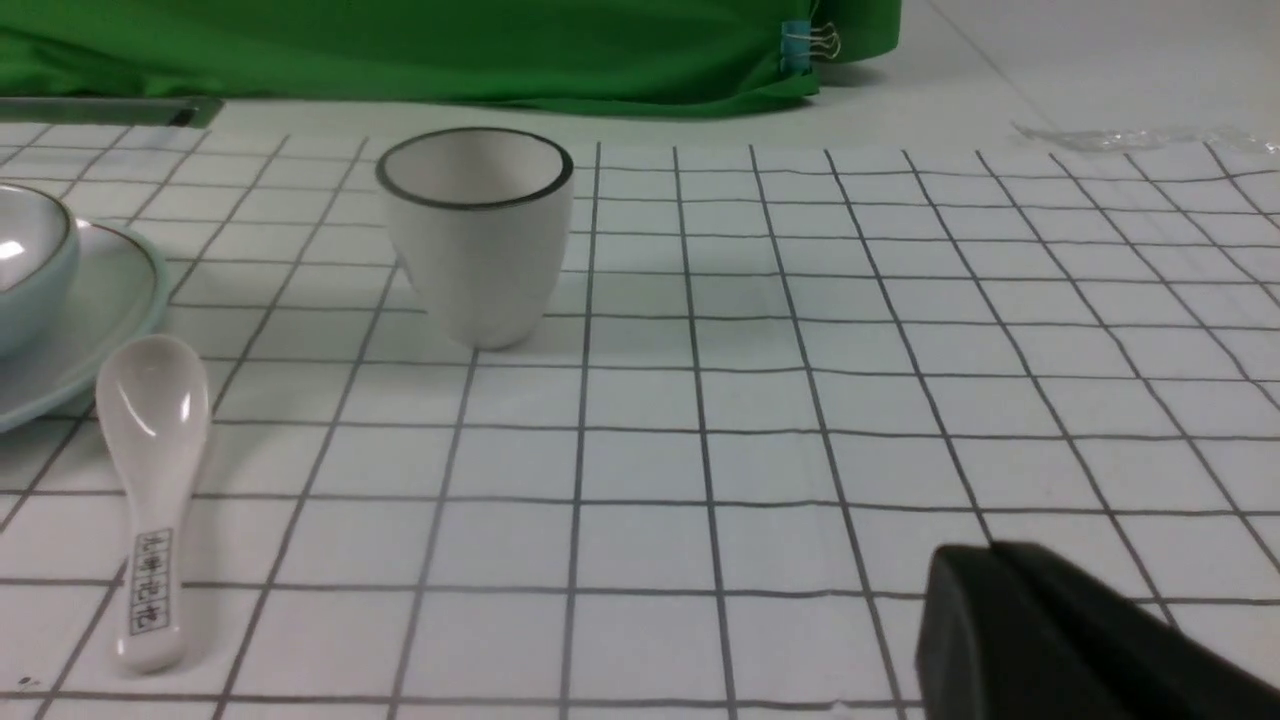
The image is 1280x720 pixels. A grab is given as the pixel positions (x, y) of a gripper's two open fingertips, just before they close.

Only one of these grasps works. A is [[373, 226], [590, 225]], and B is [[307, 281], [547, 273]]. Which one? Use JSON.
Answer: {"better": "A", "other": "slips"}

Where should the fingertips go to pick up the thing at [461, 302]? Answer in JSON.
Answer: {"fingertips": [[370, 239], [590, 224]]}

